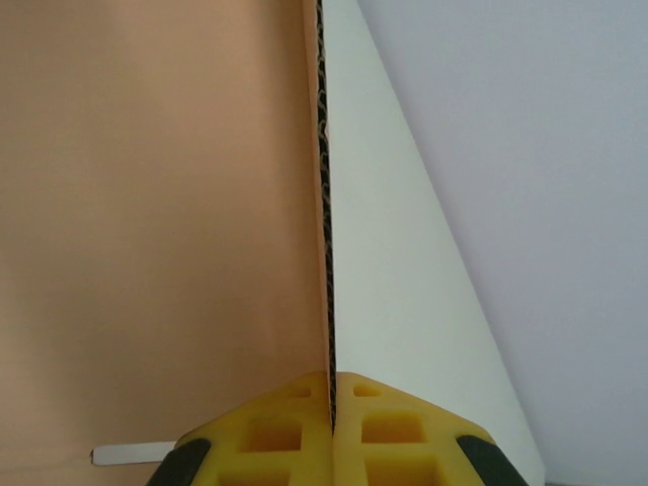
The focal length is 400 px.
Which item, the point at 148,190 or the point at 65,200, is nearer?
the point at 65,200

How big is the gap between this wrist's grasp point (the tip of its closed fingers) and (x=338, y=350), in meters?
0.172

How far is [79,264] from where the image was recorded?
14.9cm

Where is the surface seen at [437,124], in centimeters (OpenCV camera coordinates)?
(13.3, -14.1, 46.9)

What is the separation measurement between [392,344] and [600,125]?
0.305 meters

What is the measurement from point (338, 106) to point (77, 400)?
11.64 inches

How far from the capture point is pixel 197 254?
0.631ft

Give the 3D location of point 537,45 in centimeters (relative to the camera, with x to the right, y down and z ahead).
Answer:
(21.2, -19.9, 39.3)

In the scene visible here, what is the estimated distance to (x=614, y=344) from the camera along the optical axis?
456mm

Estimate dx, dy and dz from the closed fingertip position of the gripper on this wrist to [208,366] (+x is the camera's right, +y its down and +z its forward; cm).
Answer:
(-5.5, 2.0, 8.5)

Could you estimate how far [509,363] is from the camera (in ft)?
1.755

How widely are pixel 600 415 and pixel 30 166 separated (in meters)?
0.626

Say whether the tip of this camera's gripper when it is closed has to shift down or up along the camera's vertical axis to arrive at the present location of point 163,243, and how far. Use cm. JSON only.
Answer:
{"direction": "up", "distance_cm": 3.5}

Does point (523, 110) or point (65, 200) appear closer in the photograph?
point (65, 200)

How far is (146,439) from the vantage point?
0.150 metres

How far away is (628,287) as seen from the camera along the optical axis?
1.403 ft

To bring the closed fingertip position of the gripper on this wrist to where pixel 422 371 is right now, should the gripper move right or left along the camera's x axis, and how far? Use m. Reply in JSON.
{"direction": "right", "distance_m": 0.084}

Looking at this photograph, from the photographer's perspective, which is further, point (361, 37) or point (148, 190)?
point (361, 37)

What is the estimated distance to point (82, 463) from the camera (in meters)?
0.133

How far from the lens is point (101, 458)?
137 millimetres

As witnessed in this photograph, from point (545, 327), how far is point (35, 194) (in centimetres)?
53.0

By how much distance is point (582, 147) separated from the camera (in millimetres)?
404

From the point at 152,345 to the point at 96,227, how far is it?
5.3 centimetres

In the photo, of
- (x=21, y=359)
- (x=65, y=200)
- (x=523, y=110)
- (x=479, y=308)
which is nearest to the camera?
(x=21, y=359)

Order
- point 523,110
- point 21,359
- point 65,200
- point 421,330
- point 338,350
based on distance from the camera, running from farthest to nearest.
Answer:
1. point 523,110
2. point 421,330
3. point 338,350
4. point 65,200
5. point 21,359

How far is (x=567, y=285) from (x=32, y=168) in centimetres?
50.8

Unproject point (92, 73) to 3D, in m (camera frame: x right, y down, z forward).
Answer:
(-0.104, -0.075, 0.175)
